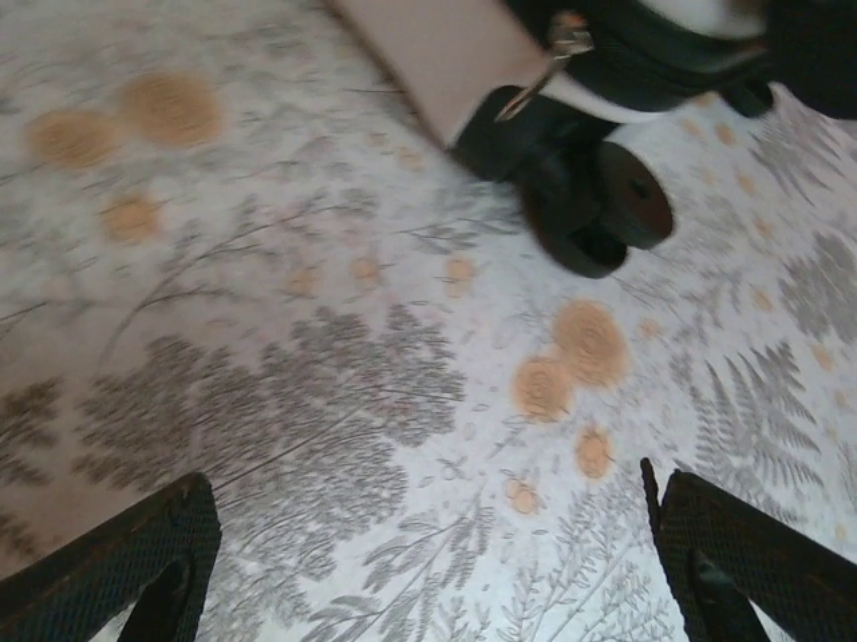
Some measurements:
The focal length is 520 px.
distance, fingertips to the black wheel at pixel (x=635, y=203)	19 cm.
